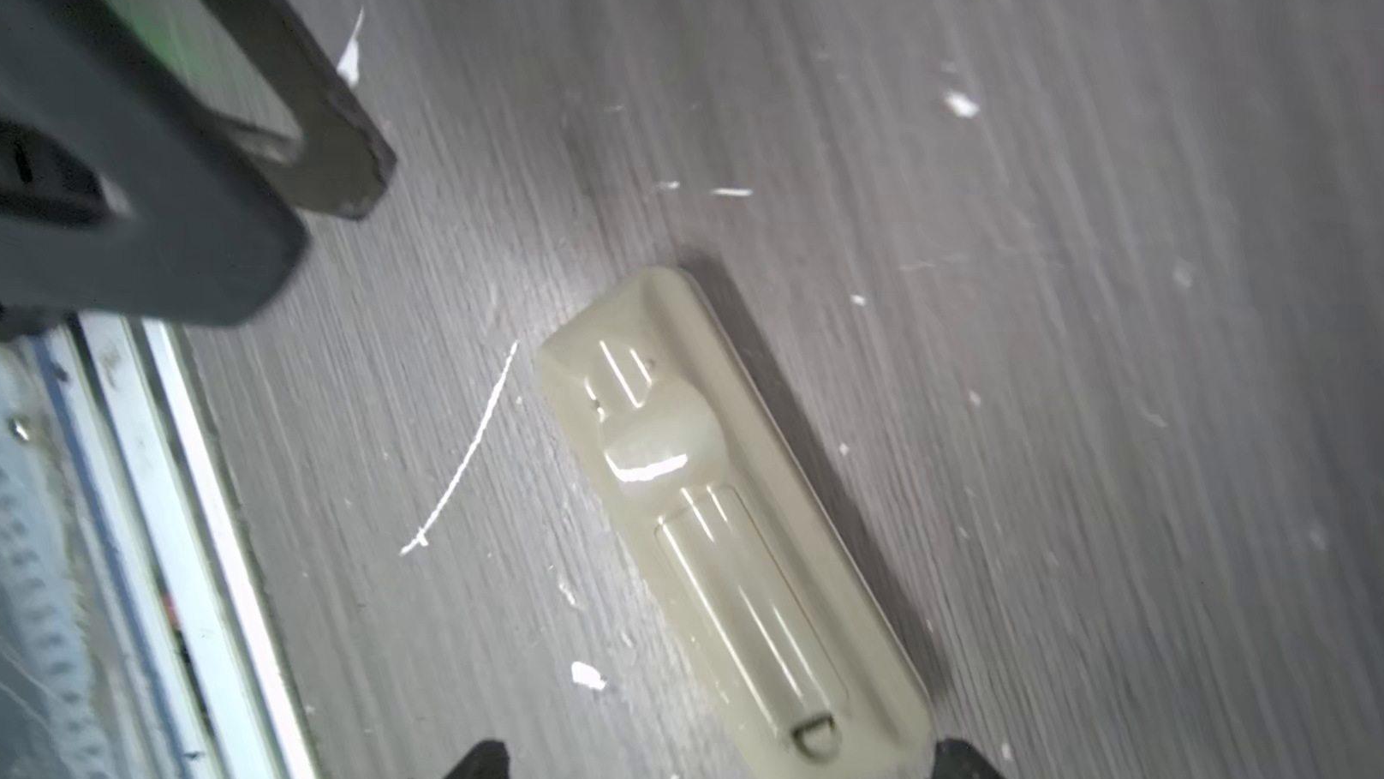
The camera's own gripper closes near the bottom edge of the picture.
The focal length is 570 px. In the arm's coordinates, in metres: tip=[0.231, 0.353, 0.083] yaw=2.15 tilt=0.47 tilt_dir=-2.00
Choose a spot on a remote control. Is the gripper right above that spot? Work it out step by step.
Remote control: pixel (733, 535)
Going straight down, the gripper lands at: (768, 648)
Offset right in the image ~ -0.009 m
Offset up in the image ~ 0.026 m
Image right, in the arm's axes = (cos(yaw), sin(yaw)) = (cos(2.15), sin(2.15)) = (-0.547, 0.837)
Image up, in the arm's axes = (-sin(yaw), cos(yaw)) = (-0.837, -0.547)
Move = offset right * image right + offset up * image up = -0.009 * (-0.547, 0.837) + 0.026 * (-0.837, -0.547) = (-0.017, -0.022) m
Target = tip + move = (0.231, 0.353) + (-0.017, -0.022) = (0.214, 0.331) m
Length of the move = sqrt((-0.017)**2 + (-0.022)**2) = 0.028 m
Lined up (within 0.02 m)? 0.028 >= 0.02, so no
